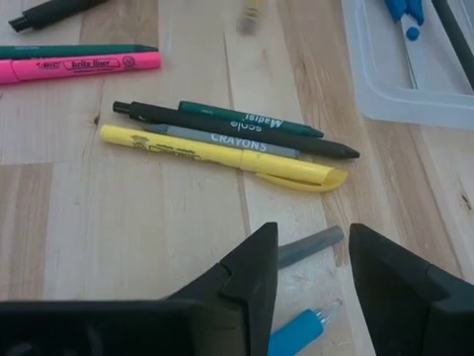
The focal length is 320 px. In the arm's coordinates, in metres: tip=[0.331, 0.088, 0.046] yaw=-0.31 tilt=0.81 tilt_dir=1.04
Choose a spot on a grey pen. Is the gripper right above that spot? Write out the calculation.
Grey pen: at (306, 246)
Going straight down, the gripper lands at: (277, 266)
Gap right in the picture ≈ 0.016 m
Gap up in the picture ≈ 0.010 m
Picture right, in the arm's axes = (cos(yaw), sin(yaw)) = (cos(-0.31), sin(-0.31)) = (0.952, -0.305)
Picture up, in the arm's axes = (-sin(yaw), cos(yaw)) = (0.305, 0.952)
Move = gap right · picture right + gap up · picture up = 0.016 · (0.952, -0.305) + 0.010 · (0.305, 0.952) = (0.018, 0.005) m
Target = tip + move = (0.331, 0.088) + (0.018, 0.005) = (0.349, 0.093) m
Distance to move = √(0.018² + 0.005²) = 0.019 m
Lined up (within 0.02 m)? 0.019 < 0.02, so yes
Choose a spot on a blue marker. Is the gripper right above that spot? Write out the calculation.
Blue marker: at (301, 328)
Going straight down, the gripper lands at: (277, 266)
Gap right in the picture ≈ 0.010 m
Gap up in the picture ≈ -0.029 m
Picture right, in the arm's axes = (cos(yaw), sin(yaw)) = (cos(-0.31), sin(-0.31)) = (0.952, -0.305)
Picture up, in the arm's axes = (-sin(yaw), cos(yaw)) = (0.305, 0.952)
Move = gap right · picture right + gap up · picture up = 0.010 · (0.952, -0.305) + (-0.029) · (0.305, 0.952) = (0.001, -0.031) m
Target = tip + move = (0.331, 0.088) + (0.001, -0.031) = (0.332, 0.057) m
Distance to move = √(0.001² + (-0.031)²) = 0.031 m
Lined up (within 0.02 m)? 0.031 ≥ 0.02, so no
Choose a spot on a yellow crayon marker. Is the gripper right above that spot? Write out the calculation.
Yellow crayon marker: at (222, 157)
Going straight down, the gripper lands at: (277, 266)
Gap right in the picture ≈ -0.033 m
Gap up in the picture ≈ 0.056 m
Picture right, in the arm's axes = (cos(yaw), sin(yaw)) = (cos(-0.31), sin(-0.31)) = (0.952, -0.305)
Picture up, in the arm's axes = (-sin(yaw), cos(yaw)) = (0.305, 0.952)
Move = gap right · picture right + gap up · picture up = -0.033 · (0.952, -0.305) + 0.056 · (0.305, 0.952) = (-0.014, 0.063) m
Target = tip + move = (0.331, 0.088) + (-0.014, 0.063) = (0.317, 0.151) m
Distance to move = √((-0.014)² + 0.063²) = 0.065 m
Lined up (within 0.02 m)? 0.065 ≥ 0.02, so no
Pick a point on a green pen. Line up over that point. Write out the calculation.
Green pen: at (249, 119)
Going straight down, the gripper lands at: (277, 266)
Gap right in the picture ≈ -0.019 m
Gap up in the picture ≈ 0.083 m
Picture right, in the arm's axes = (cos(yaw), sin(yaw)) = (cos(-0.31), sin(-0.31)) = (0.952, -0.305)
Picture up, in the arm's axes = (-sin(yaw), cos(yaw)) = (0.305, 0.952)
Move = gap right · picture right + gap up · picture up = -0.019 · (0.952, -0.305) + 0.083 · (0.305, 0.952) = (0.007, 0.085) m
Target = tip + move = (0.331, 0.088) + (0.007, 0.085) = (0.338, 0.173) m
Distance to move = √(0.007² + 0.085²) = 0.085 m
Lined up before moving (within 0.02 m)? 0.085 ≥ 0.02, so no
